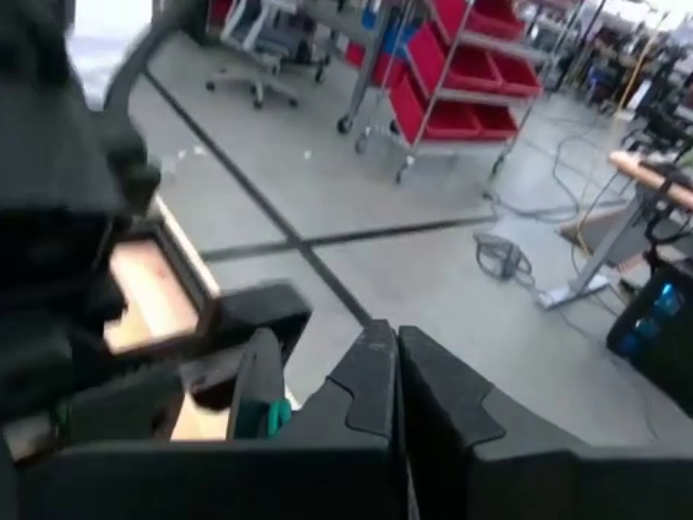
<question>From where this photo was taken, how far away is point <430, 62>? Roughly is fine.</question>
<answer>2.8 m</answer>
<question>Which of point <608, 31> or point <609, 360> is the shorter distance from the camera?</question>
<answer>Point <609, 360></answer>
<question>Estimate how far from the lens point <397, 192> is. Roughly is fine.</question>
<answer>2.9 m</answer>
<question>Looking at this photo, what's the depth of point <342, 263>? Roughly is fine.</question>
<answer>2.1 m</answer>
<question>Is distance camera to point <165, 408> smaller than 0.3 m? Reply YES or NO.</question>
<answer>YES</answer>
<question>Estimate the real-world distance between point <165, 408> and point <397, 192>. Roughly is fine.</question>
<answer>2.8 m</answer>
